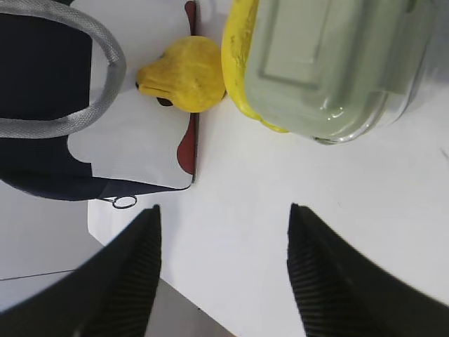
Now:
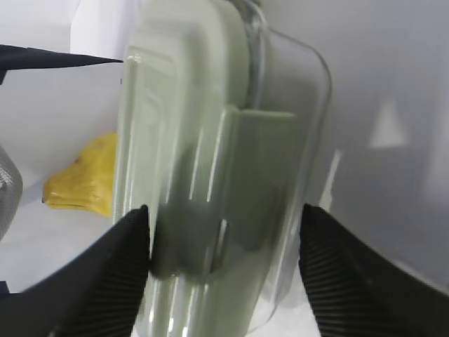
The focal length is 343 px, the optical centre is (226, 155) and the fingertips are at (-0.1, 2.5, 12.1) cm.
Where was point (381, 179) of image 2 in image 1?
out of view
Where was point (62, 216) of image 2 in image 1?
[143, 109]
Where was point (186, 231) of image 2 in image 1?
out of view
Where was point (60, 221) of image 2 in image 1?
[141, 113]
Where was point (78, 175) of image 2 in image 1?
[167, 64]
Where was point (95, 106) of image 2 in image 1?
[166, 22]
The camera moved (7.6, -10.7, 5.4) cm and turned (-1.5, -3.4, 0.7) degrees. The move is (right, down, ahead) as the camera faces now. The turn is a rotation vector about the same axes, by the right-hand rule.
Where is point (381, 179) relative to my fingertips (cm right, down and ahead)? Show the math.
In image 1: out of view, so can't triangulate
Estimated depth ≈ 11.0 cm
Right of the camera = (x − centre x) × depth / focal length = (381 − 226) × 11.0 / 343 = 5.0 cm
Down from the camera = (y − centre y) × depth / focal length = (179 − 155) × 11.0 / 343 = 0.8 cm
From the fingertips = (right, down, depth) − fingertips = (5.0, 0.8, 11.0) − (-0.1, 2.5, 12.1) = (5.1, -1.7, -1.1) cm
Is that point where the fingertips would close? no
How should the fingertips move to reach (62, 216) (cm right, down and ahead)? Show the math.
In image 1: (143, 109)
Lens distortion: small
Corrected for the turn = (143, 109) rotated by (1.5, 3.4, -0.7) degrees = (163, 101)
Shift in y = 101 − 216 = -115 px
Pixels from centre = 101 − 155 = -54 px
Depth = (focal length × move down − pixels from centre × move ahead) / shift = (343 × (-10.7) − (-54) × 5.4) / (-115) = (-3670.1 − (-291.6)) / (-115) = -3378.5 / (-115) = 29.4 cm
Right of the camera ≈ -13.9 cm
Down from the camera ≈ 5.2 cm
From the fingertips = (right, down, depth) − fingertips = (-13.9, 5.2, 29.4) − (-0.1, 2.5, 12.1) = (-13.8, 2.7, 17.3) cm
Is that point where the fingertips would close? no
